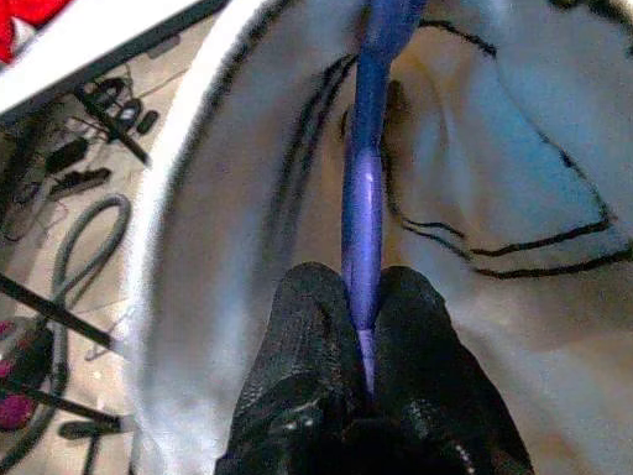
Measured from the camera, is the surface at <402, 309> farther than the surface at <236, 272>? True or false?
False

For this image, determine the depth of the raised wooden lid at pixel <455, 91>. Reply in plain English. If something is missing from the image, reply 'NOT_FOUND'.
NOT_FOUND

